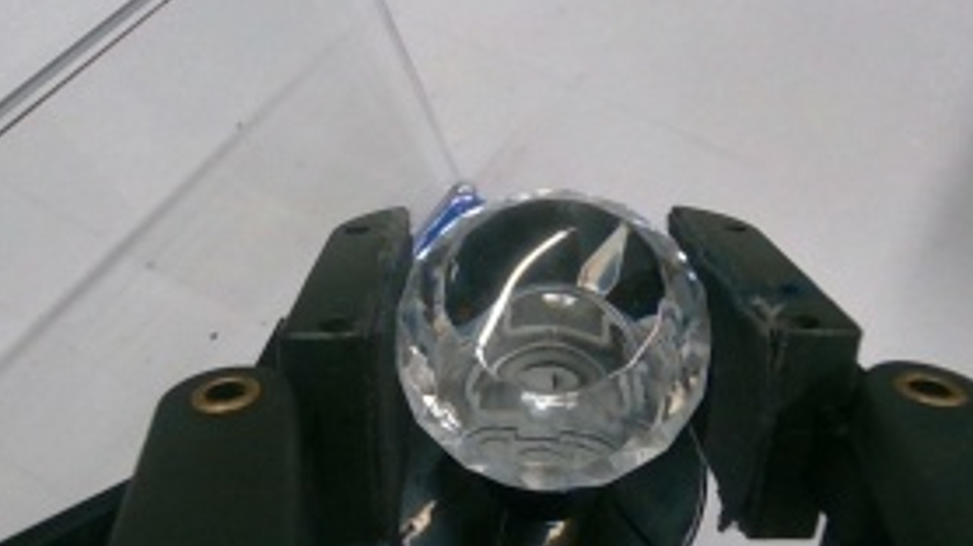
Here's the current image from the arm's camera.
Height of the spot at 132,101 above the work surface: 0 cm
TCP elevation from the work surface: 9 cm
